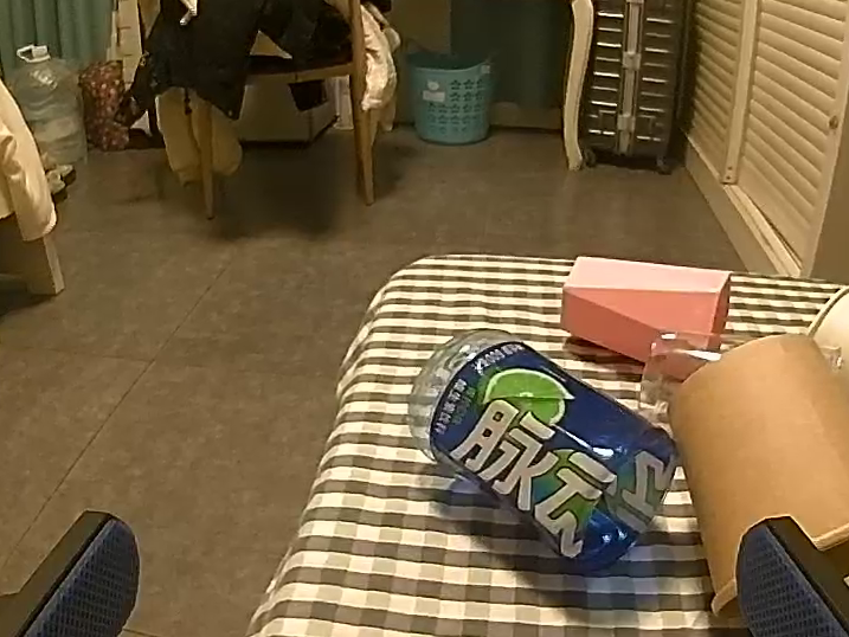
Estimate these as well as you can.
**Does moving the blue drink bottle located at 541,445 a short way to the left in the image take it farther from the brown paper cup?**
yes

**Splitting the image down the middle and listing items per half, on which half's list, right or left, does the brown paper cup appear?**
right

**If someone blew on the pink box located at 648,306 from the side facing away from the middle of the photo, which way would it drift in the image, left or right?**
left

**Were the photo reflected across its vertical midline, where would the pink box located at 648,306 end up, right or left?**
left

